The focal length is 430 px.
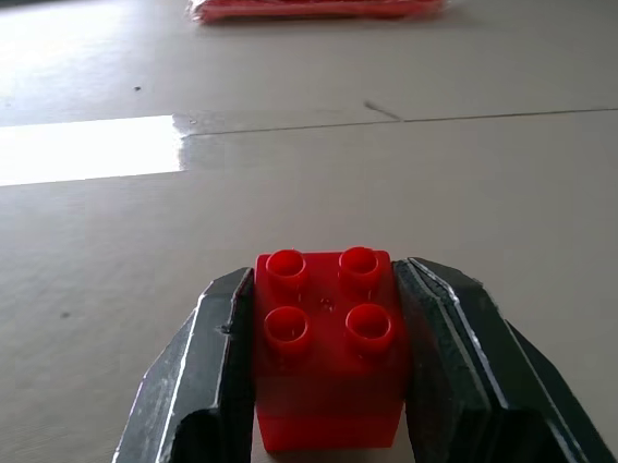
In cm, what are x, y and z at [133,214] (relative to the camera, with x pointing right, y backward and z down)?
(-6.8, -16.4, -0.7)

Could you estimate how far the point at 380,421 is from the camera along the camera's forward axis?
9.0cm

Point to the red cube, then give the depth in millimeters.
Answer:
[326,346], 78 millimeters

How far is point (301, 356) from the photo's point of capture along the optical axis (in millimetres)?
76

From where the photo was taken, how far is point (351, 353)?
0.255 feet

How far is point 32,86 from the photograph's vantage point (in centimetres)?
26.4

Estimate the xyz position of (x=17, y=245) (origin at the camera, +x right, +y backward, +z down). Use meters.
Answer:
(-0.106, -0.150, 0.005)

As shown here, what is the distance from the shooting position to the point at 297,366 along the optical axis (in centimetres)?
7.6

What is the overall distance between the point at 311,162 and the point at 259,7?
21.2 cm

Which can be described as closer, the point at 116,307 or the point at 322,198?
the point at 116,307

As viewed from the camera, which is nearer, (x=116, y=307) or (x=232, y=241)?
(x=116, y=307)

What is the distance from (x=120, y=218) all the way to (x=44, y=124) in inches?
4.28

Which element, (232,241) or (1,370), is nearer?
(1,370)

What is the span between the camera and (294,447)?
97 millimetres

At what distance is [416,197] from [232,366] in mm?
125

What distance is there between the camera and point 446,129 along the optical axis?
8.44 inches

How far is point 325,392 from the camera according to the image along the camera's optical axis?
8.0cm
